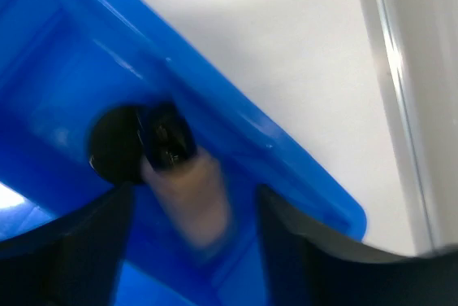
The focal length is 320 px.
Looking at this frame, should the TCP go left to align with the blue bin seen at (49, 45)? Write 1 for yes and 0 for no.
1
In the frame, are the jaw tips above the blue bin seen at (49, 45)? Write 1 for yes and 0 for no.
0.
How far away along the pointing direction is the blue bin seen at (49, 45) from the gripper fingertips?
82 millimetres in the pointing direction.
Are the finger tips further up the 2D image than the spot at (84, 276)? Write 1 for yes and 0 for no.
1.
